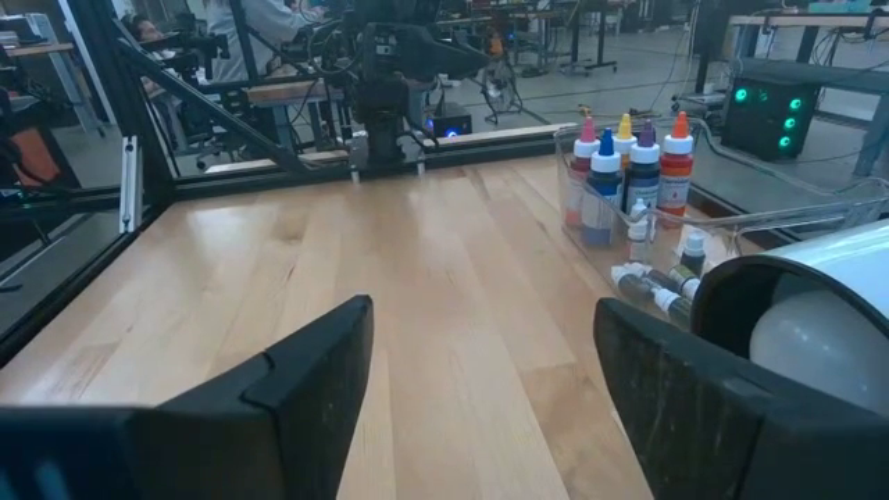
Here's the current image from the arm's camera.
From the end effector fingertips to the white cap at pixel column 677, row 146 it is 42.3cm.
The bottle at pixel column 603, row 179 lies roughly 37.1cm from the fingertips.
